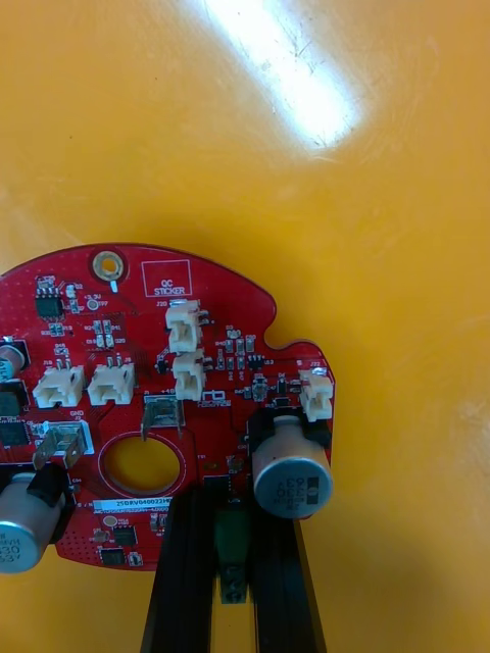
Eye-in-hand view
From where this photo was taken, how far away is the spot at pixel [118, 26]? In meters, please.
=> The camera is 0.081m from the spot at pixel [118, 26].
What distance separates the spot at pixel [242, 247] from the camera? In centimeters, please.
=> Close to 9.0cm.
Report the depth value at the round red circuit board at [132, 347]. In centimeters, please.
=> About 8.3cm.
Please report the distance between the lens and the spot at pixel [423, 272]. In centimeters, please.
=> Maybe 9.0cm.
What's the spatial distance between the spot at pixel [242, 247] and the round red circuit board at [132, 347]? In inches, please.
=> Straight line: 1.3in.
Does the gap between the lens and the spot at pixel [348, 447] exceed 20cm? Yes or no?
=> No
